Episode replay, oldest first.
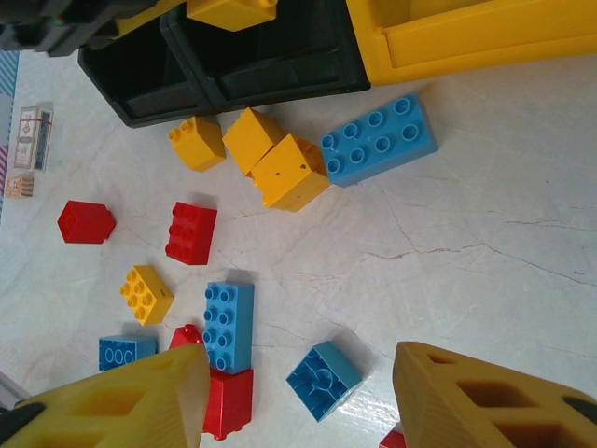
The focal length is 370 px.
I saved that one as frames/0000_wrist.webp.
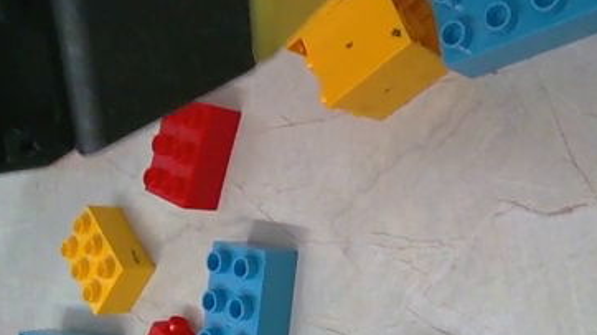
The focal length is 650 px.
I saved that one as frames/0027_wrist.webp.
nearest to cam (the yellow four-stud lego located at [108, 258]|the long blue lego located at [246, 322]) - The long blue lego.
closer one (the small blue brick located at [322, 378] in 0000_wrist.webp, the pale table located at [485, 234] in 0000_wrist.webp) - The pale table.
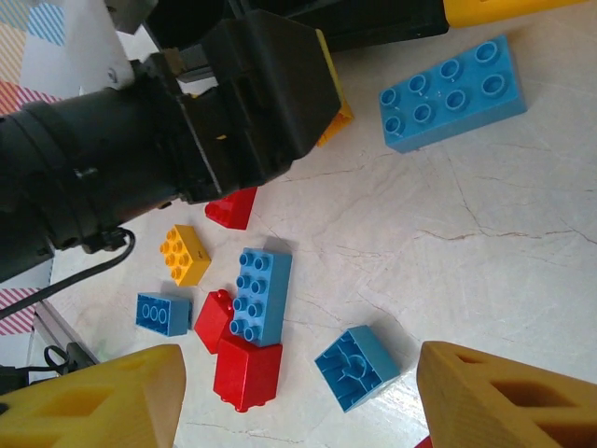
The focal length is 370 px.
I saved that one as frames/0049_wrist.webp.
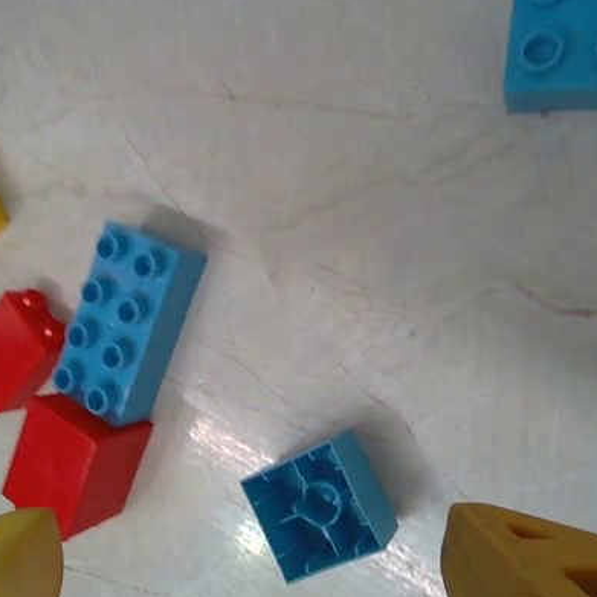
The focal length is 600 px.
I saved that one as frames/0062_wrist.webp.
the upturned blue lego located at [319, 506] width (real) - 0.037 meters.
